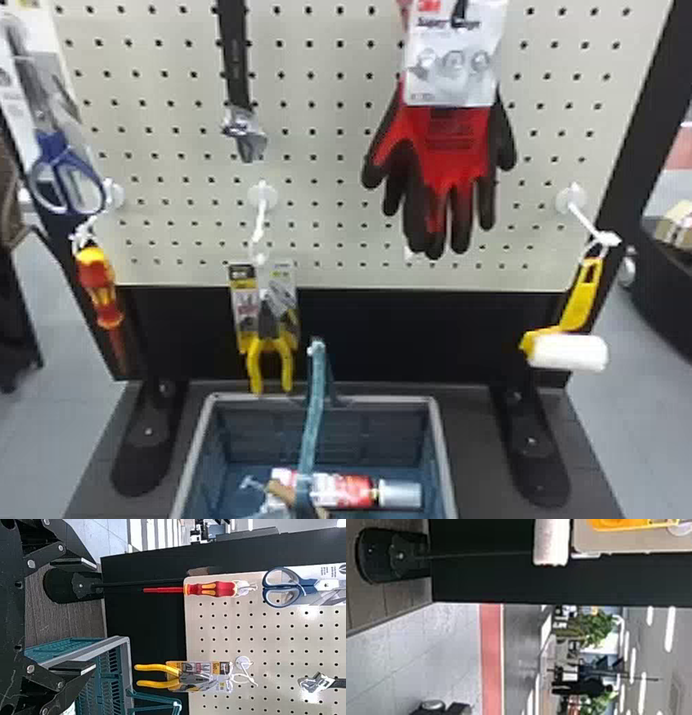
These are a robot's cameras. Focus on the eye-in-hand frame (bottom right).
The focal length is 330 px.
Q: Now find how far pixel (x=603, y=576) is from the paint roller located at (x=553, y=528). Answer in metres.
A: 0.174 m.
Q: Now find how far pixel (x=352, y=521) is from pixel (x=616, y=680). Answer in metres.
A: 6.003 m.
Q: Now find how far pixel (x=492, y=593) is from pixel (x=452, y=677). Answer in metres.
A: 2.005 m.
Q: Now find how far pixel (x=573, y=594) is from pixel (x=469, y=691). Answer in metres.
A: 2.440 m.
